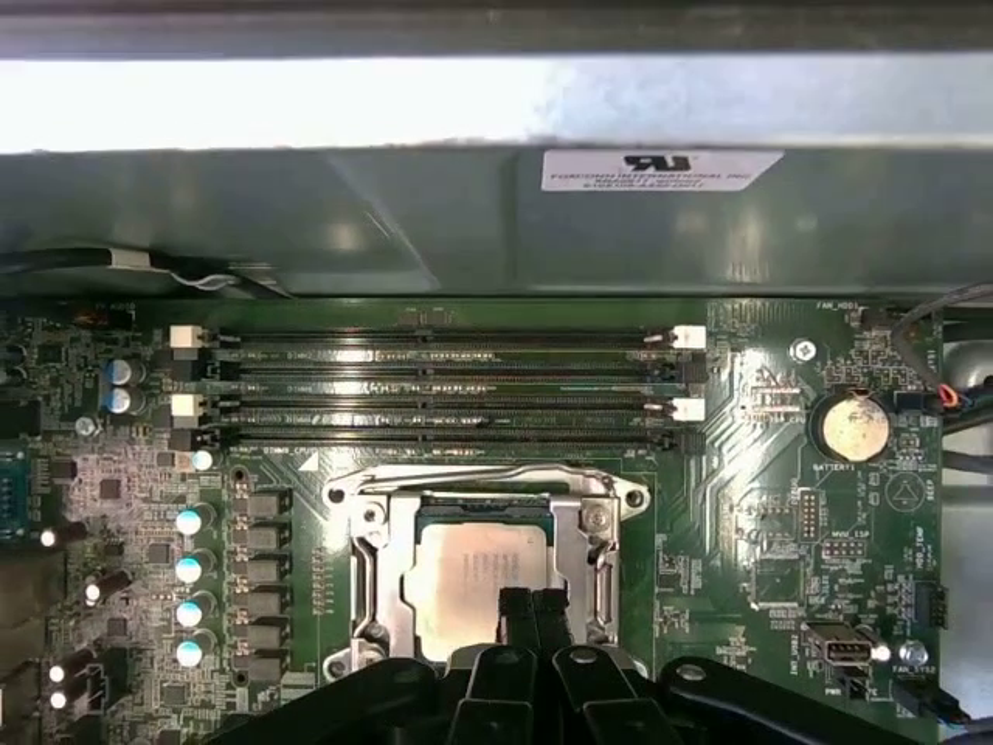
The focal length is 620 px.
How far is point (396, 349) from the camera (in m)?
0.194
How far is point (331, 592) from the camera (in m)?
0.196
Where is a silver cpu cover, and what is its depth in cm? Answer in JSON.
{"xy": [442, 534], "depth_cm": 18.8}
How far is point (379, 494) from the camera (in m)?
0.192
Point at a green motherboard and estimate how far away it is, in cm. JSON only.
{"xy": [778, 435], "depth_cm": 19.2}
